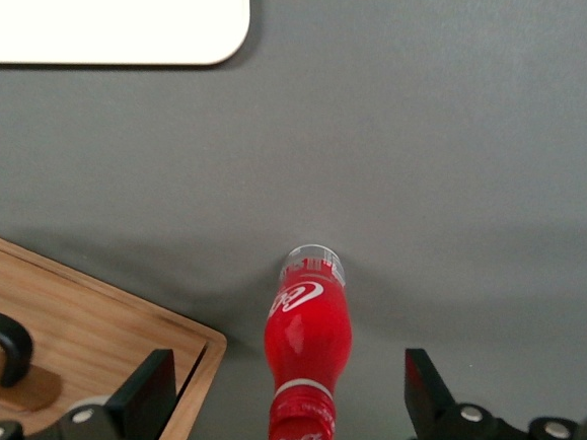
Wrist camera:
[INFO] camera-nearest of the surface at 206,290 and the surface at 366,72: The surface at 366,72
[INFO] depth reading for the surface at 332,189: 30.9 cm
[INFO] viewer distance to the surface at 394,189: 30.7 cm
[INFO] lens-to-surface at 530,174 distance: 29.9 cm
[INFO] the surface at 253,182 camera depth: 31.1 cm
